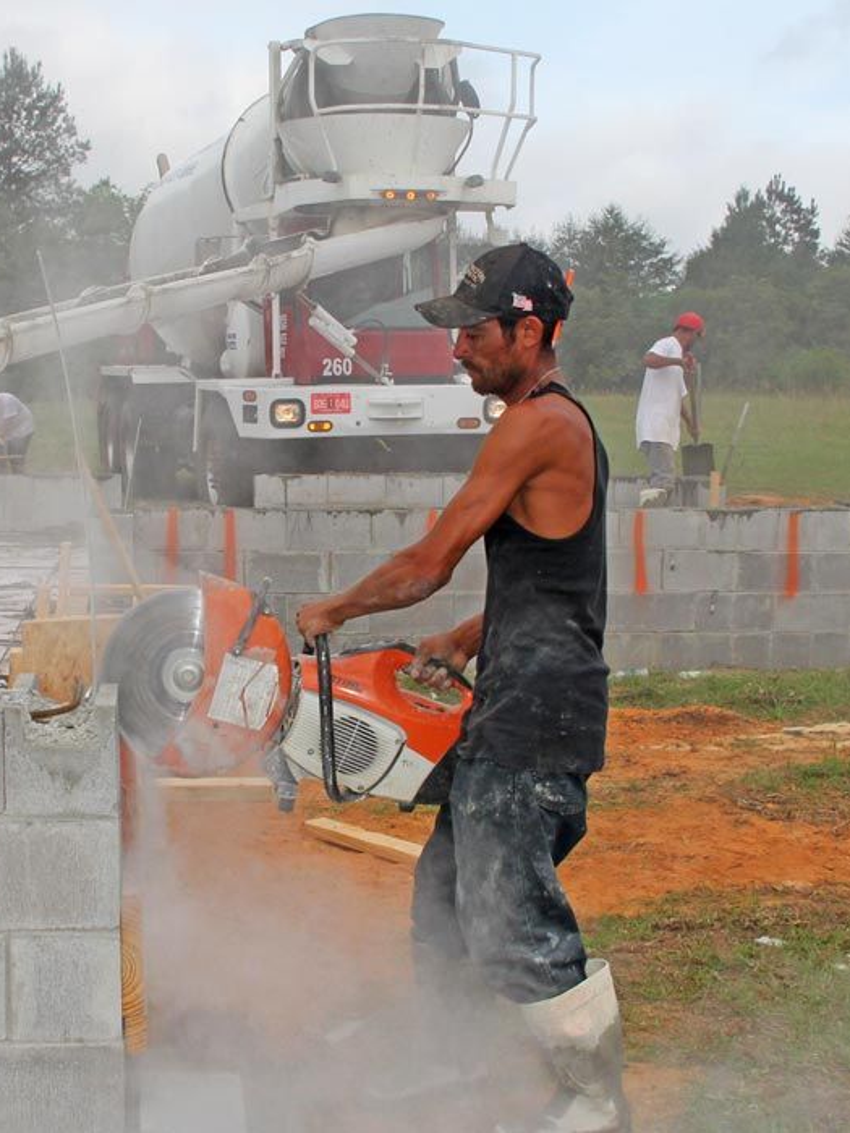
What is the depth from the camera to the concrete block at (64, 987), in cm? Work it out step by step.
Edge pixels: (9, 988), (122, 988)
Physical size parallel to the image plane ~ 25.2 cm
Size in pixels = 122 - 9 = 113 px
Focal length ~ 1550 px
Distance = focal length * physical size / size in pixels = 1550 * 25.2 / 113 = 345.7 cm
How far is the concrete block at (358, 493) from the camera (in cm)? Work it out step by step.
Edge pixels: (333, 491), (389, 491)
Physical size parallel to the image plane ~ 35.6 cm
Size in pixels = 389 - 333 = 56 px
Distance = focal length * physical size / size in pixels = 1550 * 35.6 / 56 = 985.4 cm
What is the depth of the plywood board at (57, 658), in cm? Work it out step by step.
Edge pixels: (11, 681), (117, 616)
Physical size parallel to the image plane ~ 31.9 cm
Size in pixels = sqrt((117 - 11)**2 + (681 - 616)**2) = 124 px
Distance = focal length * physical size / size in pixels = 1550 * 31.9 / 124 = 398.8 cm
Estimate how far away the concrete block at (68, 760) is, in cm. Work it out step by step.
Edge pixels: (102, 688), (101, 818)
Physical size parallel to the image plane ~ 28.6 cm
Size in pixels = sqrt((102 - 101)**2 + (818 - 688)**2) = 130 px
Distance = focal length * physical size / size in pixels = 1550 * 28.6 / 130 = 341.0 cm
